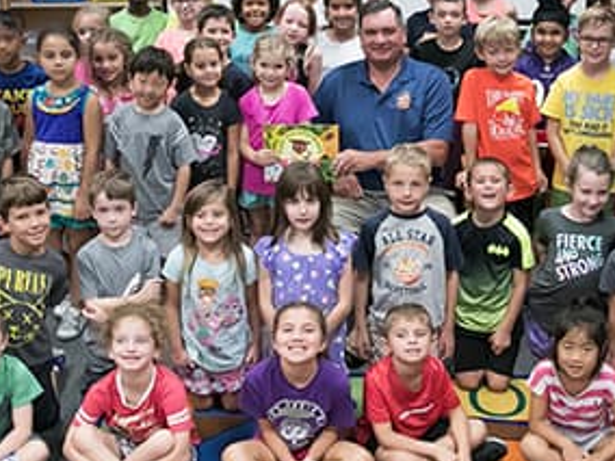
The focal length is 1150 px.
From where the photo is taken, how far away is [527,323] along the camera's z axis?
4.26 m

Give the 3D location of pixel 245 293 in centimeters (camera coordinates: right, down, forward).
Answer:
(-21, 22, 401)

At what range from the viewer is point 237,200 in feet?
14.9

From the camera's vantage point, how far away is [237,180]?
14.7 feet

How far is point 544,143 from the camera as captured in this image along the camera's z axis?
4753 mm

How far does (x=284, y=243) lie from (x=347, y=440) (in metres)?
0.72

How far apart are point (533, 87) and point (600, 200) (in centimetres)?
79

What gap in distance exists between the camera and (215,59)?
4347 millimetres

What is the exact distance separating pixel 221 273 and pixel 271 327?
250 millimetres

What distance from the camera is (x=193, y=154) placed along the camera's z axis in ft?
14.4

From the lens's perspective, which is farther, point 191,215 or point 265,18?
point 265,18

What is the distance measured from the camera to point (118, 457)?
3.62 meters

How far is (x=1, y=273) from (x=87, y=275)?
281 mm

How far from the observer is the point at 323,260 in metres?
3.95

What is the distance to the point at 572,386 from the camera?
3543mm

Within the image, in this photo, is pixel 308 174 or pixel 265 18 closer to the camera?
pixel 308 174

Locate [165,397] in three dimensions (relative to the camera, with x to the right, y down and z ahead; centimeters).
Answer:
(-42, 50, 356)

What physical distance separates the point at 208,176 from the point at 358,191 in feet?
1.90

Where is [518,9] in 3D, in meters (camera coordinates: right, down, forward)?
(1.35, -1.41, 7.23)

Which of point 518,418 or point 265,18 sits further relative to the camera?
point 265,18

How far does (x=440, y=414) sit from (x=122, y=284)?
1182mm
